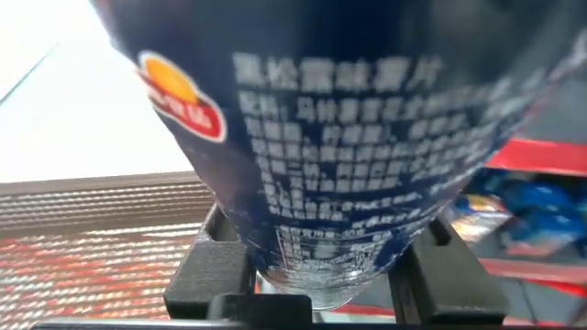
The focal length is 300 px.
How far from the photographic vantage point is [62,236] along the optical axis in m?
0.409

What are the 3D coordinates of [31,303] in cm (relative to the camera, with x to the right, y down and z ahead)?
(-31.9, 16.5, 36.2)

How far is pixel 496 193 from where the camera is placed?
2.272 ft

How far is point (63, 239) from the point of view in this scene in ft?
1.338

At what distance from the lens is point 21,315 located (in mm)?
354

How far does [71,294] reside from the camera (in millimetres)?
376

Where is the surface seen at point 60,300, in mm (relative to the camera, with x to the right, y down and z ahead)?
(-290, 164, 369)

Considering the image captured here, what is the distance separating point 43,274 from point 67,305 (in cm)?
5.6

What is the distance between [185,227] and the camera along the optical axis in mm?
437

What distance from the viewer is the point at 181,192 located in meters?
0.404

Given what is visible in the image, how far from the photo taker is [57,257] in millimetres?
395

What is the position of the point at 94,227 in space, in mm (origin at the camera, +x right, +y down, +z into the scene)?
(-281, 83, 420)

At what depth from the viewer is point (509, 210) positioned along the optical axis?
68.6 cm
